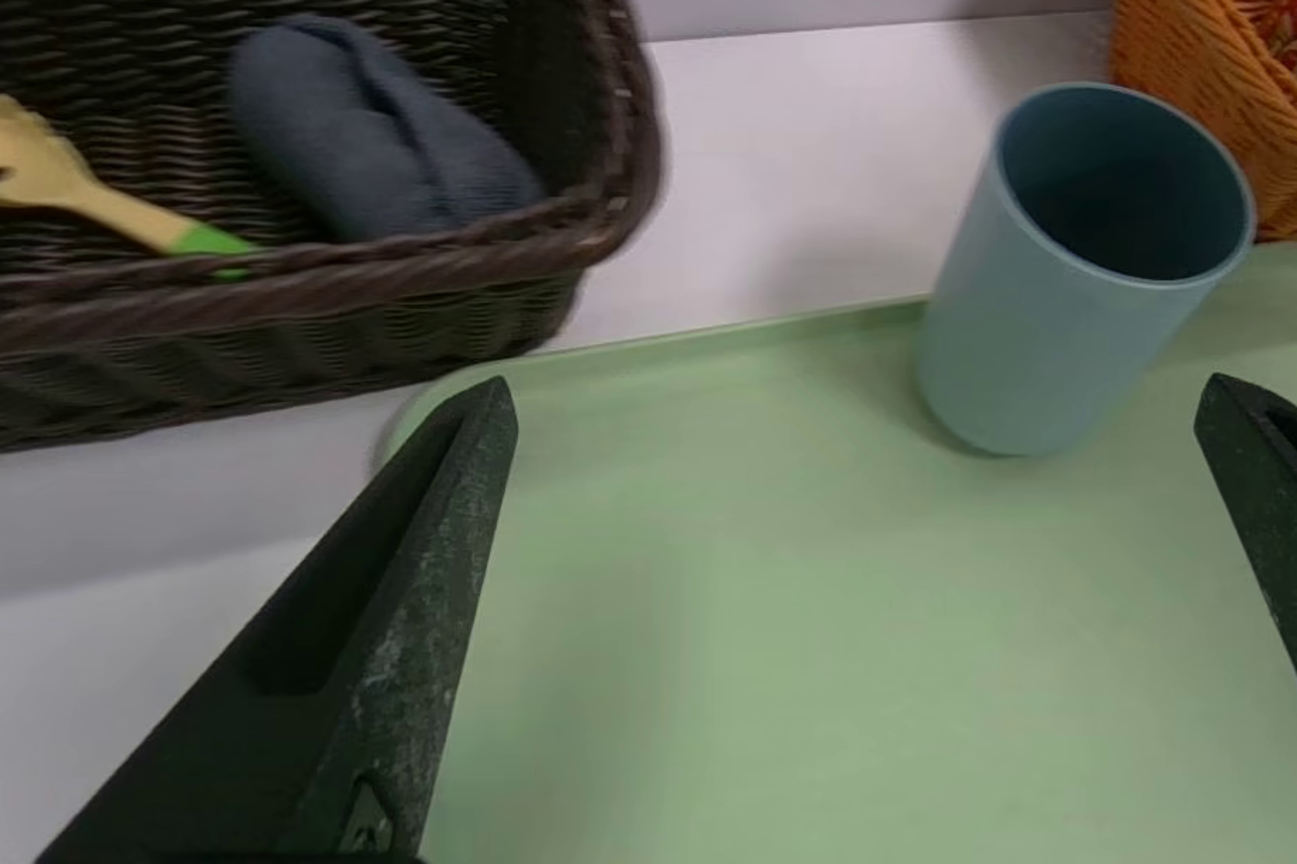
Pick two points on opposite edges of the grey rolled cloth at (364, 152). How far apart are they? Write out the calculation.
Real size ≈ 5.6 cm
Opposite edges: (316, 210), (424, 81)
Apparent size = √((424 − 316)² + (210 − 81)²) = 168 px
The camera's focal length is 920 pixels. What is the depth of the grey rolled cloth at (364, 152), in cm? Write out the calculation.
Distance from the camera = focal length × real size / apparent size = 920 × 5.6 / 168 = 30.7 cm
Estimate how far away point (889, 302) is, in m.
0.33
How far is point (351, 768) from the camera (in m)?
0.07
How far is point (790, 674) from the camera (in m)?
0.27
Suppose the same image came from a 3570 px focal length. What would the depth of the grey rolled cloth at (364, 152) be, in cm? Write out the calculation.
Distance from the camera = focal length × real size / apparent size = 3570 × 5.6 / 168 = 119.0 cm
